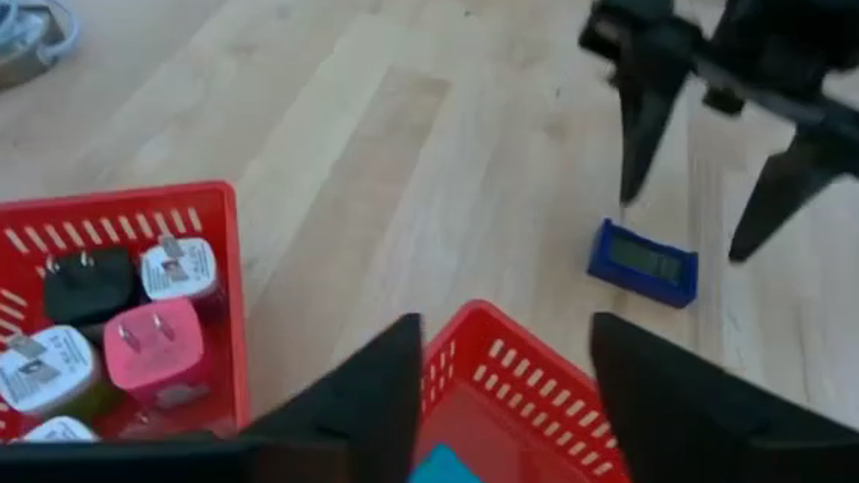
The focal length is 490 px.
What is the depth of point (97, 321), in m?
0.203
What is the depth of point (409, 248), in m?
0.288
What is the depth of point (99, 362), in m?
0.198
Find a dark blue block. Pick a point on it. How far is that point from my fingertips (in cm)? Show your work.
Where the fingertips would meet: at (505, 330), depth ≈ 11.0 cm
Dark blue block: at (642, 266), depth ≈ 29.4 cm
Ahead = object depth − fingertip depth = 29.4 − 11.0 = 18.4 cm
Right of the fingertips ≈ 10.0 cm
Down from the fingertips ≈ -0.6 cm
Total distance = √(ahead² + right² + down²) = √(18.4² + 10.0² + (-0.6)²) = 21.0 cm
